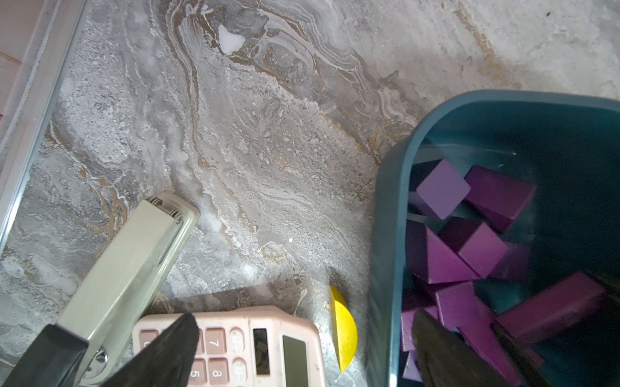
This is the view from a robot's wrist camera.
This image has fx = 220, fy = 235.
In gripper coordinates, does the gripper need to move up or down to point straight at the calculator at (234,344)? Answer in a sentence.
In the gripper frame, pointing straight at the calculator at (234,344) requires the gripper to move down.
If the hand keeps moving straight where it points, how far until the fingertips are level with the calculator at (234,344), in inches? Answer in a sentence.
The fingertips would come level with the calculator at (234,344) after a forward move of 1.2 inches.
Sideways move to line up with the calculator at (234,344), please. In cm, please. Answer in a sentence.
The TCP must translate sideways to align with the calculator at (234,344), by 5.0 centimeters to the left.
